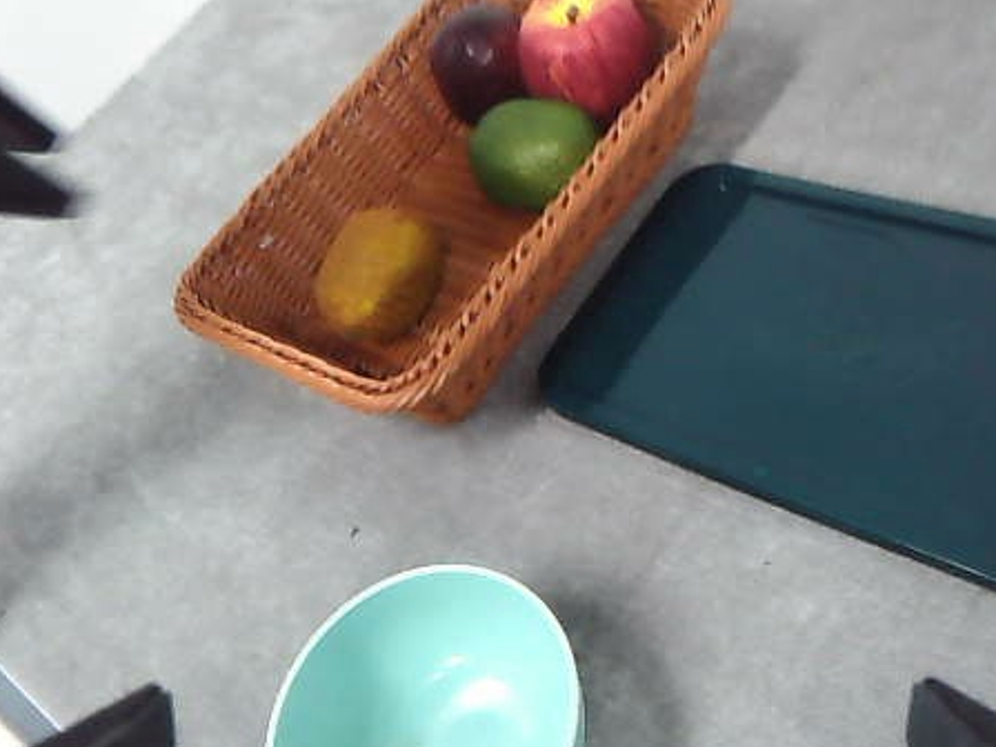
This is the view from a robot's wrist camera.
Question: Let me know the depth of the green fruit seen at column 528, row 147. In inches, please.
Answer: 19.7 inches

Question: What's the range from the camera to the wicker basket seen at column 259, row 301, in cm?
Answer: 55.8 centimetres

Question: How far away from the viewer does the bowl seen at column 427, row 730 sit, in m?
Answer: 0.409 metres

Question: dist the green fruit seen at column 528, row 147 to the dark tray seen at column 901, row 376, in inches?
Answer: 8.4 inches

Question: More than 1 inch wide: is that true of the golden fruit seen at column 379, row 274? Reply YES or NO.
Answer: YES

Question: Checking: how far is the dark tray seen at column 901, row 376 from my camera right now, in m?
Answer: 0.424 metres

